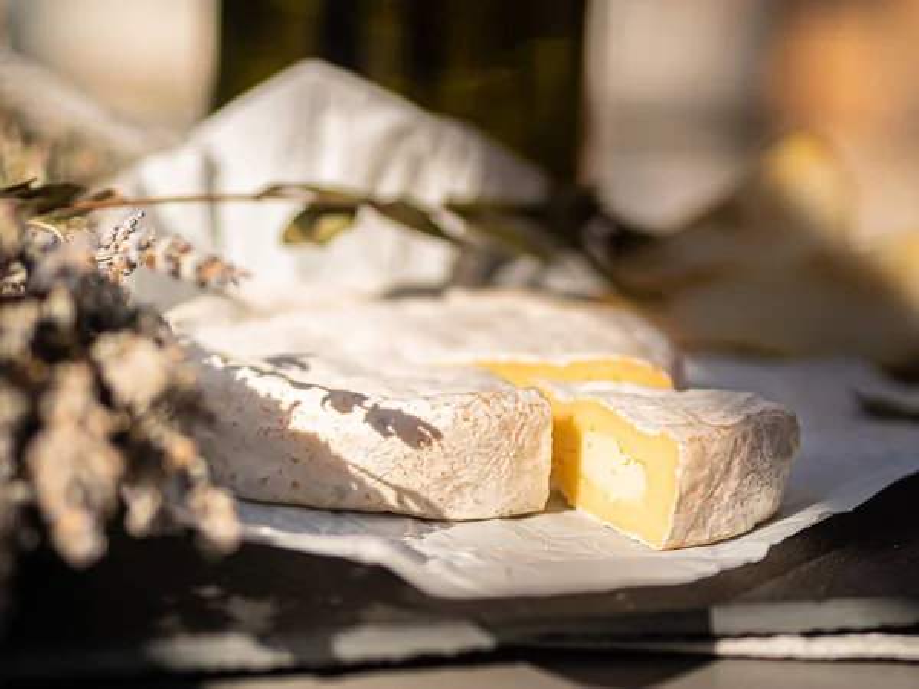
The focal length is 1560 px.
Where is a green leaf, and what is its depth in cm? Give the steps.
Pixel: (317, 195)
Edge pixels: (265, 187), (366, 201)
Size in pixels = sqrt((366 - 265)^2 + (201 - 187)^2) = 102 px
Actual size ≈ 2.7 cm
Distance = focal length * actual size / size in pixels = 1560 * 2.7 / 102 = 41.3 cm
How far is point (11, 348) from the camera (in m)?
0.28
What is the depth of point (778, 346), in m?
0.51
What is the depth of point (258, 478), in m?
0.34
